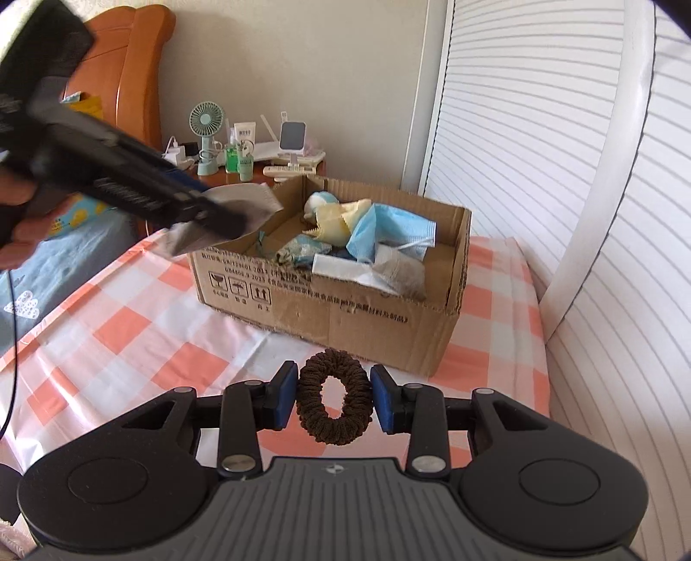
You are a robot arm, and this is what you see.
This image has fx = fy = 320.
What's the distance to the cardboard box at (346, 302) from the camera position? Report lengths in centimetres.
24.8 cm

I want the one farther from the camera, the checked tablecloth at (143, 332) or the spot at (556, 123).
The spot at (556, 123)

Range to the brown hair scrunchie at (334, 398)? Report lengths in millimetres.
251 mm

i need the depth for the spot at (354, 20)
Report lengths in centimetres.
70.7 cm

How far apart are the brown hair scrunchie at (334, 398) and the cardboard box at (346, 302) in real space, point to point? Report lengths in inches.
3.1 in

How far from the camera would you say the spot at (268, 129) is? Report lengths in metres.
0.902 m

